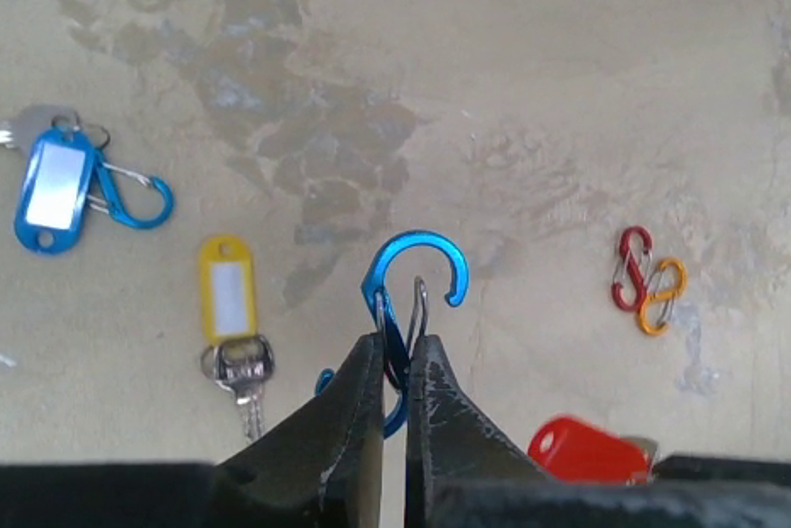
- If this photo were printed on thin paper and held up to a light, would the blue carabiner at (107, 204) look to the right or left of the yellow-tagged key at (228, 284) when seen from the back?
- right
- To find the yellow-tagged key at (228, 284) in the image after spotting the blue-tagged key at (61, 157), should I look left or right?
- right
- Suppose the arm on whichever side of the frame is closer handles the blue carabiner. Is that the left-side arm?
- yes
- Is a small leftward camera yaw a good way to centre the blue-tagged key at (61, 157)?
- yes
